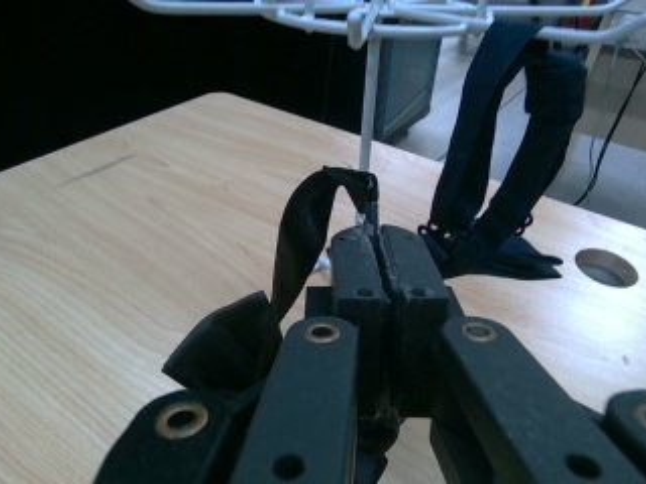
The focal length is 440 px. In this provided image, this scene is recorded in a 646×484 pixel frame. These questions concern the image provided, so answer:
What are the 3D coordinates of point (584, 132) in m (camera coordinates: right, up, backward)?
(0.810, 0.341, -1.323)

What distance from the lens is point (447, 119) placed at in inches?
86.07

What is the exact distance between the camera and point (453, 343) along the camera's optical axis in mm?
69

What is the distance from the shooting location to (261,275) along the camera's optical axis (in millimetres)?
348

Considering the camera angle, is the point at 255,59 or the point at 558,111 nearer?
the point at 558,111

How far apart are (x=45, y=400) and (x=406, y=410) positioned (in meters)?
0.262

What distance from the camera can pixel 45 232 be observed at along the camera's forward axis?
1.267 ft

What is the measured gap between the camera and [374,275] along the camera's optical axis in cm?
8.8

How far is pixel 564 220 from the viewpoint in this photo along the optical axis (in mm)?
416

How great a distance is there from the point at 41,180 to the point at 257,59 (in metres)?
1.078

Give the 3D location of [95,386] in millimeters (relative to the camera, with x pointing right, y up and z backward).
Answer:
(-138, -88, -271)

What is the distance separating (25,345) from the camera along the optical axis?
0.294 metres

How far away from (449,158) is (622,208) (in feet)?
5.852

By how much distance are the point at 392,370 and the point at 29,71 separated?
106.0 cm

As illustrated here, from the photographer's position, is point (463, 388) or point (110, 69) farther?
point (110, 69)

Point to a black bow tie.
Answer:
[245, 333]

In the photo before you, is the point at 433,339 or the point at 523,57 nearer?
the point at 433,339

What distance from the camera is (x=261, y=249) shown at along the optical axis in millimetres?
374
